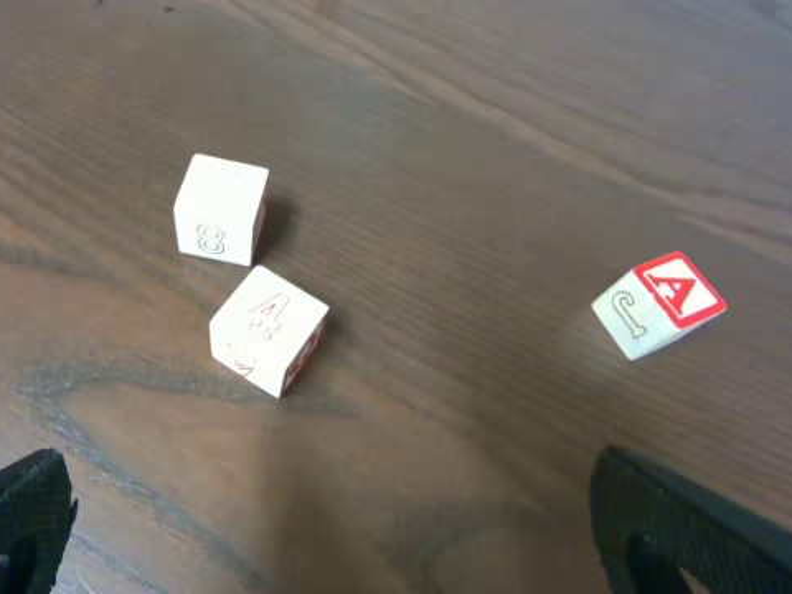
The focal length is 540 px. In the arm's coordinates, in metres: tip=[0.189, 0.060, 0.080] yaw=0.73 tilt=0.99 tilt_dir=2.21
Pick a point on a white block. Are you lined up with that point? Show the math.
White block: at (218, 208)
Spot straight below the gripper: (283, 552)
Offset right in the picture ~ -0.032 m
Offset up in the picture ~ 0.110 m
Picture right, in the arm's axes = (cos(yaw), sin(yaw)) = (cos(0.73), sin(0.73)) = (0.745, 0.667)
Picture up, in the arm's axes = (-sin(yaw), cos(yaw)) = (-0.667, 0.745)
Move = offset right * picture right + offset up * picture up = -0.032 * (0.745, 0.667) + 0.110 * (-0.667, 0.745) = (-0.097, 0.061) m
Goal = tip + move = (0.189, 0.060) + (-0.097, 0.061) = (0.092, 0.121) m
Distance to move = sqrt((-0.097)**2 + 0.061**2) = 0.115 m
Lined up (within 0.02 m)? 0.115 >= 0.02, so no
